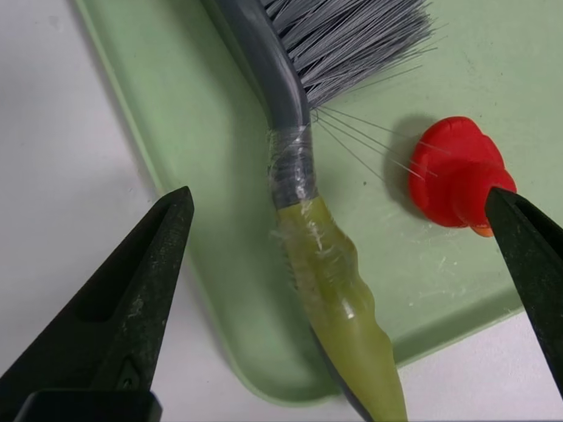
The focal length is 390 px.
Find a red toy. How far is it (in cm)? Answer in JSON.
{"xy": [456, 172], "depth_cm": 16.7}
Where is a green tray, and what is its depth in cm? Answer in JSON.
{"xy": [526, 84], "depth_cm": 19.7}
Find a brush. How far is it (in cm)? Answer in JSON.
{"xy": [307, 146], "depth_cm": 15.0}
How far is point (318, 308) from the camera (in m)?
0.149
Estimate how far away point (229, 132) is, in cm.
17.9
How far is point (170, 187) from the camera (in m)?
0.175
